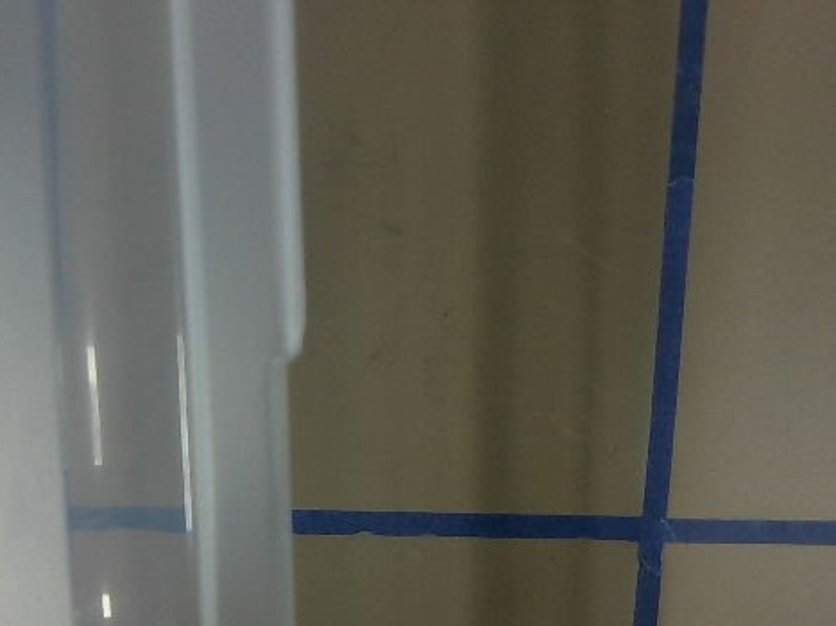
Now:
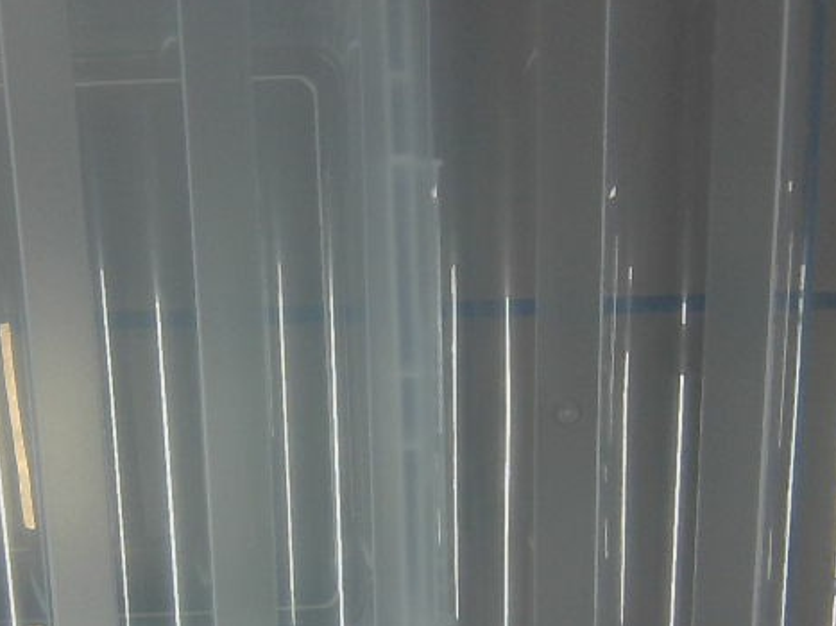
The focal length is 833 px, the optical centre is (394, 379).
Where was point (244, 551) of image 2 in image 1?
out of view
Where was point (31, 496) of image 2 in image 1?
out of view
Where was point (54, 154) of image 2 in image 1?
out of view
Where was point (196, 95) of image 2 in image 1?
out of view
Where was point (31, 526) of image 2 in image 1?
out of view
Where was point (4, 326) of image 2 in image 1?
out of view
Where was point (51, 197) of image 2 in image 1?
out of view
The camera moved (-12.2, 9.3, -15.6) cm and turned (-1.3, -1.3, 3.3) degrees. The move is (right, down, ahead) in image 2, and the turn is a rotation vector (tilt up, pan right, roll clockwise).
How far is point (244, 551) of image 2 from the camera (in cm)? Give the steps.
In image 1: out of view, so can't triangulate
Depth by eye: about 50.2 cm
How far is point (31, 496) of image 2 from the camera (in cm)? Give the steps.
In image 1: out of view, so can't triangulate
Depth by eye: about 49.2 cm
